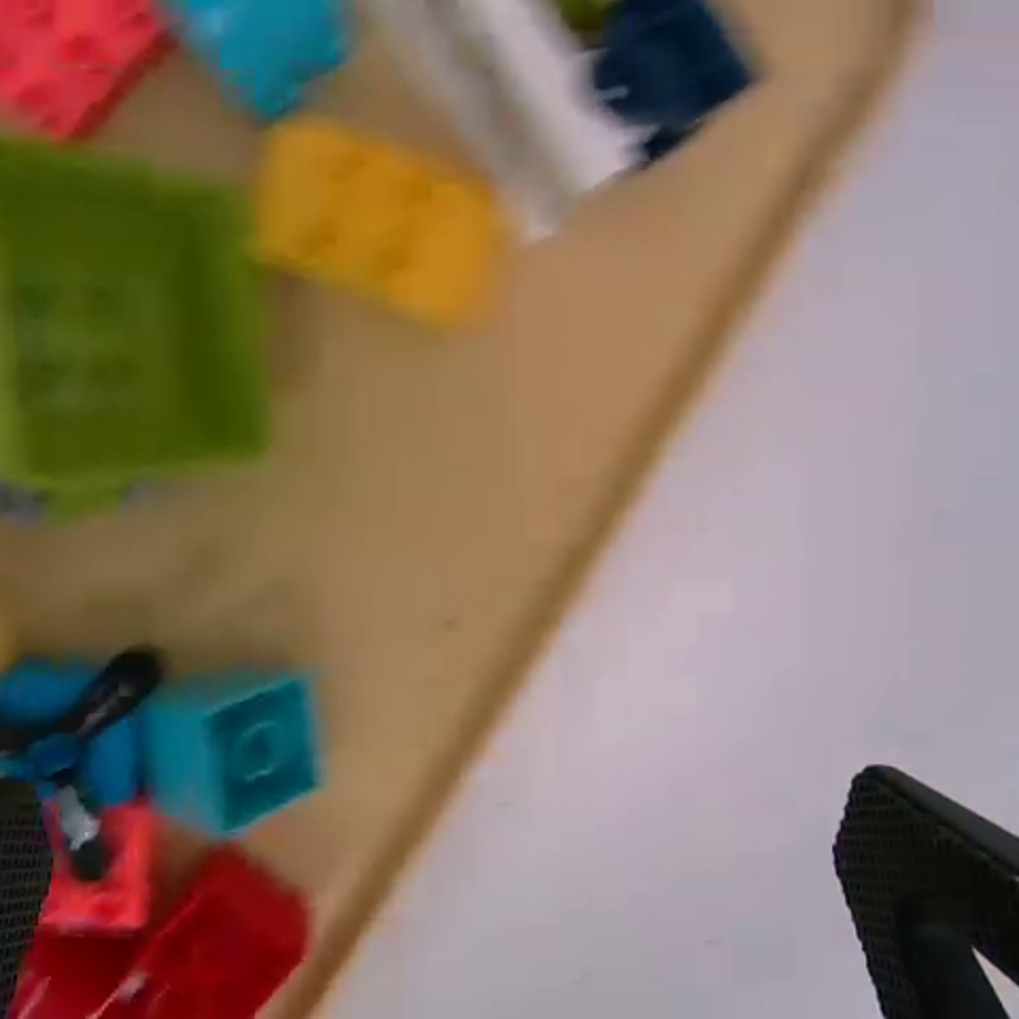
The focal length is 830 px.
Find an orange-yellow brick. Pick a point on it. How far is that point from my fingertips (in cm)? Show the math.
Where the fingertips would meet: at (447, 818), depth ≈ 9.5 cm
Orange-yellow brick: at (378, 219), depth ≈ 19.0 cm
Ahead = object depth − fingertip depth = 19.0 − 9.5 = 9.5 cm
Right of the fingertips ≈ -1.5 cm
Down from the fingertips ≈ -10.3 cm
Straight-line distance = √(ahead² + right² + down²) = √(9.5² + (-1.5)² + (-10.3)²) = 14.1 cm
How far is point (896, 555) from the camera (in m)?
0.228
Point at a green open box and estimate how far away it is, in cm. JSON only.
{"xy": [109, 308], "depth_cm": 17.3}
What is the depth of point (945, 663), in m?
0.232
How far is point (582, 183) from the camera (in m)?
0.173
